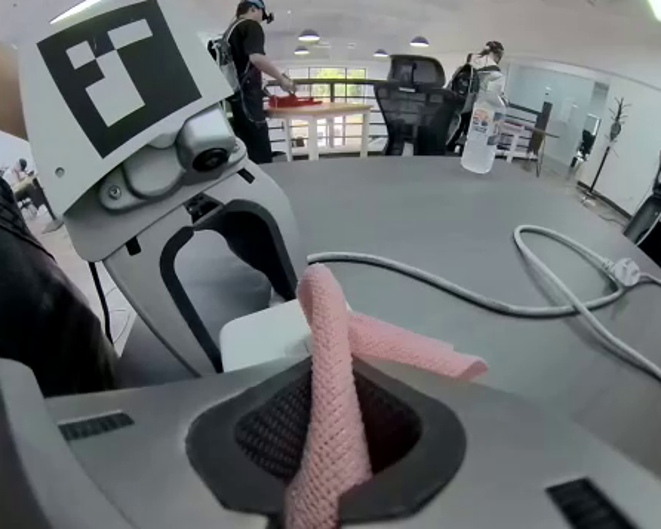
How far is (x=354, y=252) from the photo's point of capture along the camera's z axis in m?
0.221

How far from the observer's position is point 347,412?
0.074 m

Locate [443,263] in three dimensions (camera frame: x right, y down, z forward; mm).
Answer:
(118, 0, 217)

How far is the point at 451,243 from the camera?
24.1 centimetres

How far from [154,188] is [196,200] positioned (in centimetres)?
3.2

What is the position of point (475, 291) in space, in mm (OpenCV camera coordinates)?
(135, 27, 188)

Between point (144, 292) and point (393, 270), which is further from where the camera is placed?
point (393, 270)

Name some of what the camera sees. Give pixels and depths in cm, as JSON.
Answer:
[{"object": "pink knitted cloth", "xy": [329, 371], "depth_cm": 8.5}]

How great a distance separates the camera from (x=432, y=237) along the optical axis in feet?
0.817

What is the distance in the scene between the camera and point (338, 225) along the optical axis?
0.269 meters

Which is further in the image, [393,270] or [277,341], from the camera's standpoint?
[393,270]

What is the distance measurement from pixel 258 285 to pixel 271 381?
0.436 ft

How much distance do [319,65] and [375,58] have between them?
3.779 ft

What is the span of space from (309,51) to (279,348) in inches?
203.42

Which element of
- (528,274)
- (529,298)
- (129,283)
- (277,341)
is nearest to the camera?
(129,283)

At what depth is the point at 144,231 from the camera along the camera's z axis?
92 mm

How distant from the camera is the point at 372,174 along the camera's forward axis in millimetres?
403

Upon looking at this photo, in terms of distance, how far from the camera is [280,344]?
0.125 m
